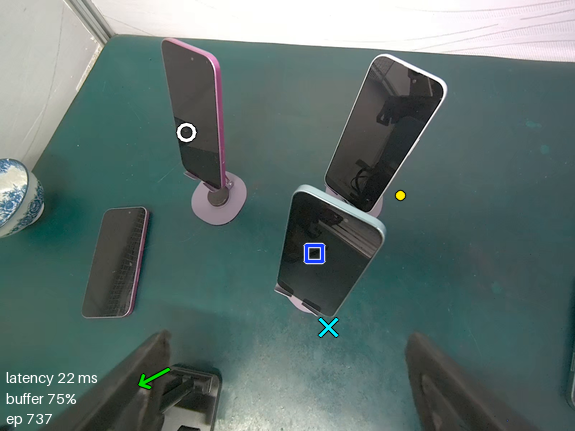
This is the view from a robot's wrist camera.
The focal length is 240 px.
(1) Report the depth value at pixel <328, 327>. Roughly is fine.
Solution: 31 centimeters.
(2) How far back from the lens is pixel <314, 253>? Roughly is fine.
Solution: 21 centimeters.
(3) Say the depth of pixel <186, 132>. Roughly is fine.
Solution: 28 centimeters.
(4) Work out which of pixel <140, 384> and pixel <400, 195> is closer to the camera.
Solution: Pixel <140, 384>.
